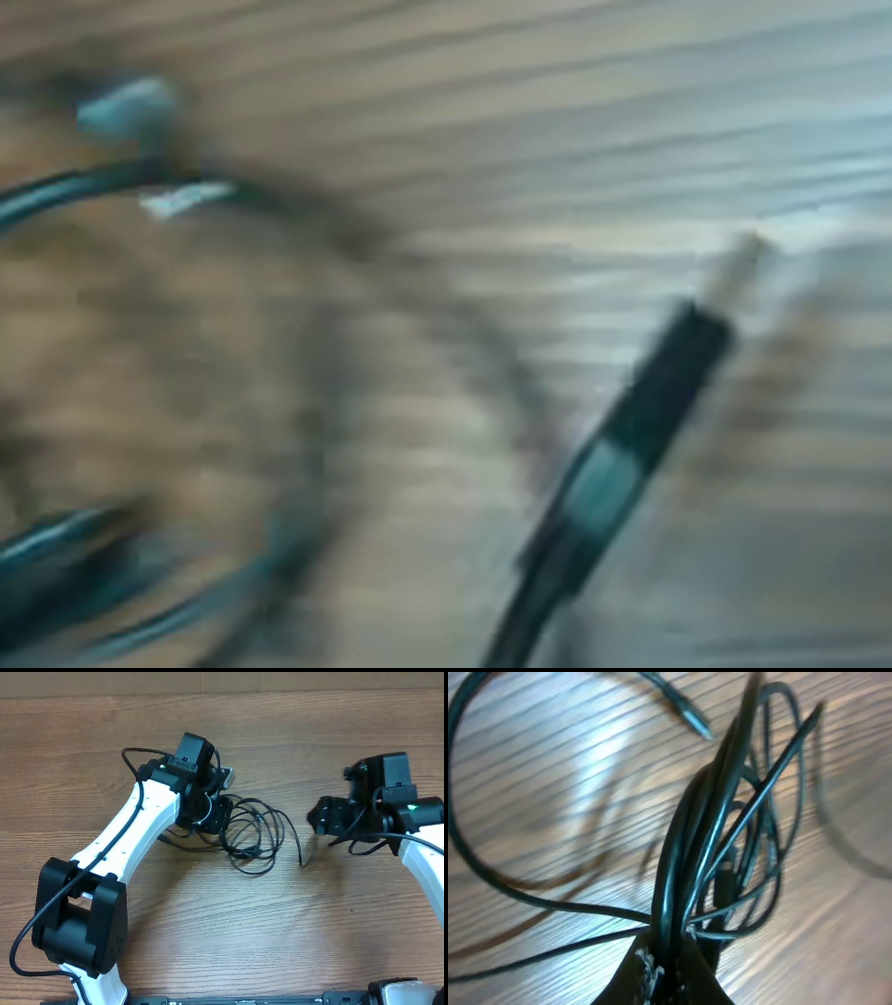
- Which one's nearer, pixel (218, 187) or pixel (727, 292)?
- pixel (727, 292)
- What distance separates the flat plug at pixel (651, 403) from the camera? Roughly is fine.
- 9 inches
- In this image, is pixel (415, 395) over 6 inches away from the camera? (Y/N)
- Y
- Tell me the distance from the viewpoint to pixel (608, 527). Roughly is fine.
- 9 inches
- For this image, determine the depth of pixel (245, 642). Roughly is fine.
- 10 inches
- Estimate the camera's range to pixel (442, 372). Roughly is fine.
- 10 inches
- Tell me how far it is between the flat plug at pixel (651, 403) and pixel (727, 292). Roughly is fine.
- 1 inch
